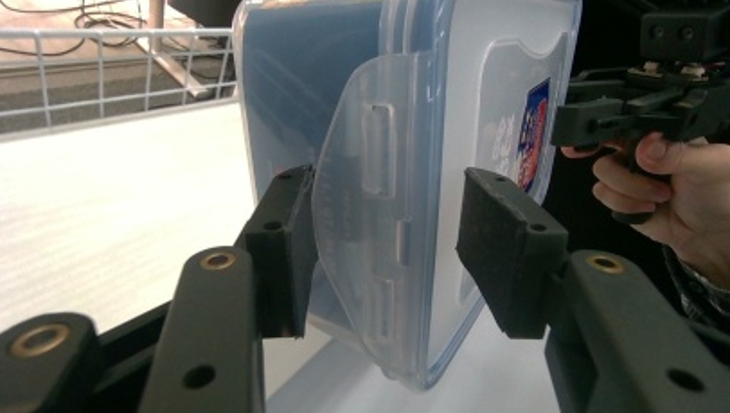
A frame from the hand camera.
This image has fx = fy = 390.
Pixel (648,112) appears at a camera distance of 22.1 centimetres.
The distance from the camera to pixel (110,404) is 6.3 centimetres.
From the viewpoint of this photo, pixel (270,399) is 33.8 centimetres away.
From pixel (362,164) to pixel (498,385) it is 42.2 centimetres.
Of pixel (498,385) and pixel (409,146), the one nearer the lens is pixel (409,146).
The estimated depth of pixel (362,164) from the camera is 12.5 centimetres.
Pixel (36,377) lies at roughly 5.3 centimetres from the camera.
